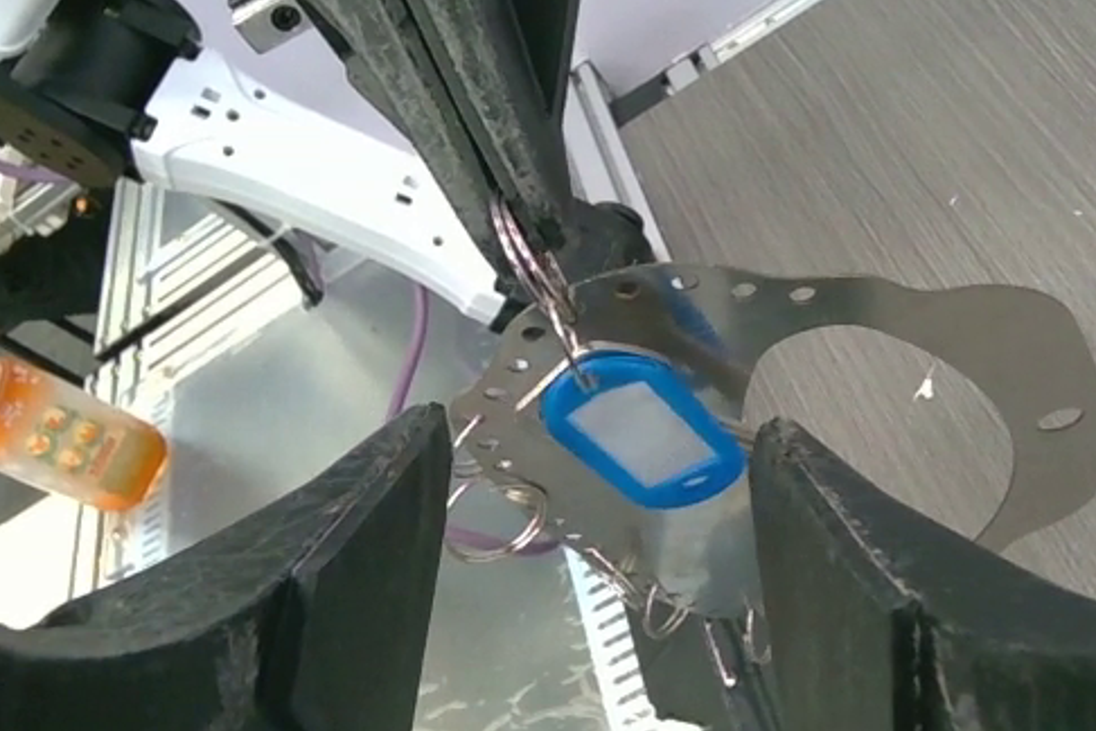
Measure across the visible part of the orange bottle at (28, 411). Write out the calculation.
Real size ≈ 7.8 cm
Endpoints: (2, 473), (45, 373)
Size in pixels = √((45 − 2)² + (473 − 373)²) = 109 px
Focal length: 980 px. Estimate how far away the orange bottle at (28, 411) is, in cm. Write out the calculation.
Depth = focal length × real size ÷ size in pixels = 980 × 7.8 ÷ 109 = 70.1 cm
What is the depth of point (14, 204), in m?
1.194
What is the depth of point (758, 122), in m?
0.677
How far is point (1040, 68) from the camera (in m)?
0.584
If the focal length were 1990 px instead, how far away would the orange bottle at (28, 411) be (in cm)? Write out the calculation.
Depth = focal length × real size ÷ size in pixels = 1990 × 7.8 ÷ 109 = 142.4 cm
